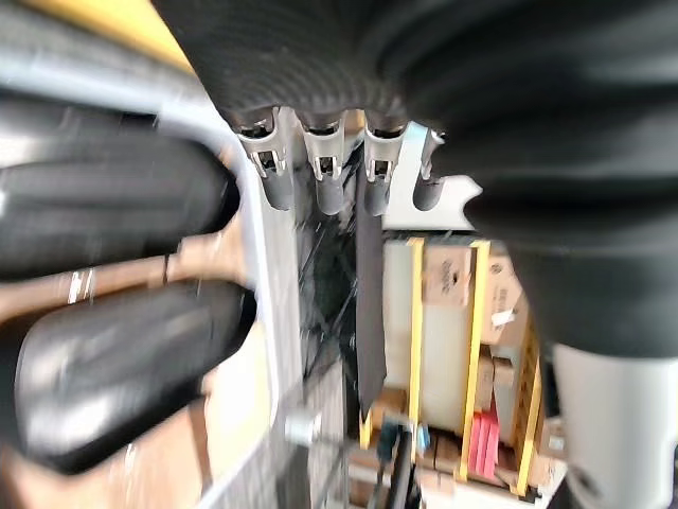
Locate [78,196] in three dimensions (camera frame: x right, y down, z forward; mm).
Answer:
(-218, -55, 257)

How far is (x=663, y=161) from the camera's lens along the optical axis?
0.143 ft

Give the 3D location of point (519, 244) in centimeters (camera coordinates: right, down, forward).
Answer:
(3.2, -0.4, 6.1)

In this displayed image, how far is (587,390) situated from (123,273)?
0.35 m

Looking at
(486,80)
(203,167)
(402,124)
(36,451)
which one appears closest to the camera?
(486,80)

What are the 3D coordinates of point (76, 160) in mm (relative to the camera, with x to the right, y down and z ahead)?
(-215, -82, 251)

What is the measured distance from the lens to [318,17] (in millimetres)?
59

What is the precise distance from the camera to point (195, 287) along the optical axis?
1.283 feet

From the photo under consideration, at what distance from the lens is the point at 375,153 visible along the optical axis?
0.14 m

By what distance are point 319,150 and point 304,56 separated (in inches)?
2.81

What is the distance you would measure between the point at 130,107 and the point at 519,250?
0.37m

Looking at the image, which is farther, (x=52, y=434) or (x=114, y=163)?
(x=114, y=163)

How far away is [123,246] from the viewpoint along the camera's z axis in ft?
0.98

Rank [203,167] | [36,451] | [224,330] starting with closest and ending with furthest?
[36,451]
[203,167]
[224,330]

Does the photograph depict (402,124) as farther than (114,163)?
No

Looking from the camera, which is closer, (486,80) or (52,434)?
(486,80)

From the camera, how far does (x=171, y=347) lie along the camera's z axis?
35.7cm

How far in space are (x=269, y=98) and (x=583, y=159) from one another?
73 mm

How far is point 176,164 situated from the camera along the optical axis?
0.35 metres

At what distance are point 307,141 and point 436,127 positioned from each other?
0.271 feet

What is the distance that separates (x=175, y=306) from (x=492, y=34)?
1.283 feet

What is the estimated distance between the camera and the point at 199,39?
6.9cm

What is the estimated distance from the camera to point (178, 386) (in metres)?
0.37
